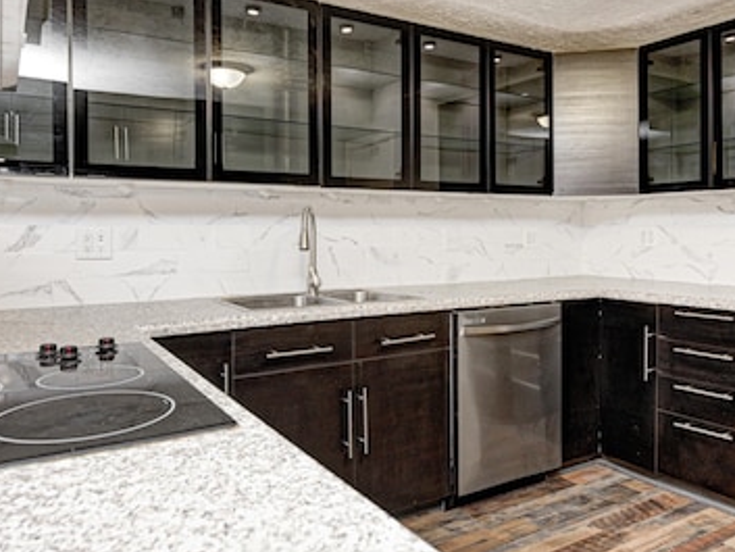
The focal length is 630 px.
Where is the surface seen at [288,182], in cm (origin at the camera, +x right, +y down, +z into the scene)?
(-34, -41, 269)

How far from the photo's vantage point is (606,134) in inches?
135

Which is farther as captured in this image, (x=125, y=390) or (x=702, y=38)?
(x=702, y=38)

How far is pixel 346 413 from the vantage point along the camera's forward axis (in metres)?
2.54

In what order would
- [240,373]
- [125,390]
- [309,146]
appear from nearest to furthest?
1. [125,390]
2. [240,373]
3. [309,146]

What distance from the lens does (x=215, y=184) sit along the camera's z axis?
254 centimetres

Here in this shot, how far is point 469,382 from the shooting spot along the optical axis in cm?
281

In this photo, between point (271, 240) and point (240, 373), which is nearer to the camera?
point (240, 373)

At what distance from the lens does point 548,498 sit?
2917 millimetres

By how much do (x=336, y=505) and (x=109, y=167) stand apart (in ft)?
6.47

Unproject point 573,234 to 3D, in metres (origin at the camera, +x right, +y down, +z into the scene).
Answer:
(1.33, -0.27, 4.02)

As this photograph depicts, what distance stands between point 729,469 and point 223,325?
2.19 meters

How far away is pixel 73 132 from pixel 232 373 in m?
1.04

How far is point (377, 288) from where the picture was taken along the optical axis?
10.8 ft

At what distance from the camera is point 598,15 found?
3073 mm

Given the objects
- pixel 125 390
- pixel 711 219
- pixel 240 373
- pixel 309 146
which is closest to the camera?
pixel 125 390

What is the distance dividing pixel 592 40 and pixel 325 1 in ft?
5.28

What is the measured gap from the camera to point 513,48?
330cm

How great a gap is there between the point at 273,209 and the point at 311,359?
0.89 metres

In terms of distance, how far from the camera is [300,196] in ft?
10.1

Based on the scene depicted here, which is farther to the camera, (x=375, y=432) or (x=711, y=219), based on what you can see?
(x=711, y=219)

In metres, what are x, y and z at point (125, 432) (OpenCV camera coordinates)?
(-0.38, 0.25, 1.04)

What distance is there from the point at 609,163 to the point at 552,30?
792 mm
